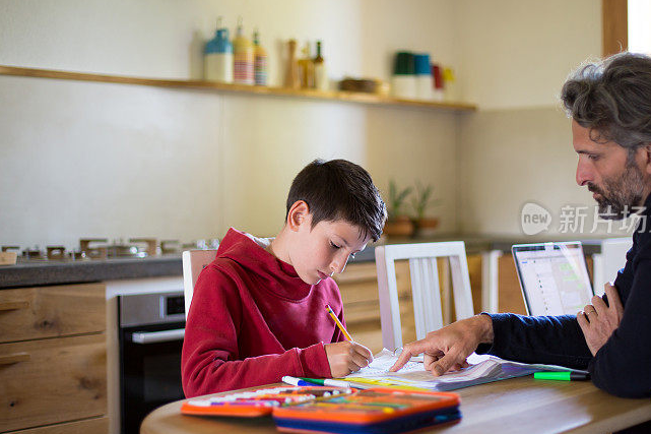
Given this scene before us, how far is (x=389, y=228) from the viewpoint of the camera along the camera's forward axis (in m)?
4.08

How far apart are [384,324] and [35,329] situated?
104 cm

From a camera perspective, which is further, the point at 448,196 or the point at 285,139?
the point at 448,196

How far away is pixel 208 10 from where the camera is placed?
3518mm

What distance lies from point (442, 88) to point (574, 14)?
753 mm

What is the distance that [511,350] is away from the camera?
1.62m

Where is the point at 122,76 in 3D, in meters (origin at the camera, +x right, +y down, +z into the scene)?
(-0.76, -0.52, 3.25)

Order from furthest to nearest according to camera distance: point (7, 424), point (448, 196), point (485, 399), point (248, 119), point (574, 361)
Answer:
point (448, 196) → point (248, 119) → point (7, 424) → point (574, 361) → point (485, 399)

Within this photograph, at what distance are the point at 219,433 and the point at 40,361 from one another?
1.51 meters

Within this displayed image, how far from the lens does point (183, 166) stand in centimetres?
346

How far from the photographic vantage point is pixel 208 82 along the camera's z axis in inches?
134

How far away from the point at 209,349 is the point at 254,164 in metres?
2.19

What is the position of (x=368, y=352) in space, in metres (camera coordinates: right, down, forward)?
(0.07, 0.23, 1.47)

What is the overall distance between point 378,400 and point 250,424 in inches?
7.0

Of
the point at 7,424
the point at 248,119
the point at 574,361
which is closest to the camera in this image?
the point at 574,361

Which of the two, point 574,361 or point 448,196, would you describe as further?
point 448,196

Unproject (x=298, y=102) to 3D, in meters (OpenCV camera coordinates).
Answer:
(-0.12, -0.51, 3.86)

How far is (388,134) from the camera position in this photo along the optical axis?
4270 millimetres

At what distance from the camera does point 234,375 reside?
149 centimetres

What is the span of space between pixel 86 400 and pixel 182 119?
129 cm

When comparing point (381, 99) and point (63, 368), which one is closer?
point (63, 368)

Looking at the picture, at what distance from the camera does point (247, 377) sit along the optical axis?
149 centimetres

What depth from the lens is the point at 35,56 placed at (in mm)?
3035
